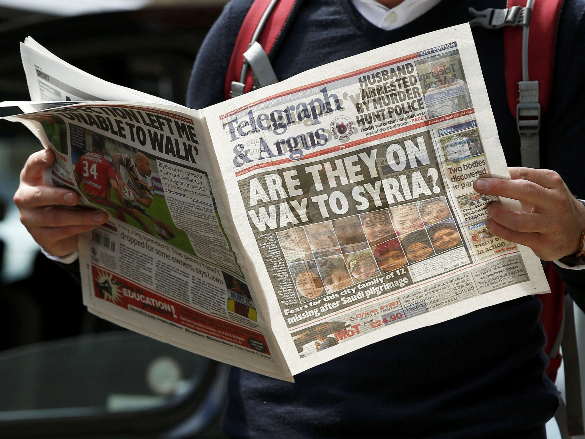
Sanity check: how long is the grey strap buckle at (500,17) really? Spell it out.
=> seven centimetres
How far into the scene is the grey strap buckle at (500,17), counting from the camera? Spell it out.
=> one hundred centimetres
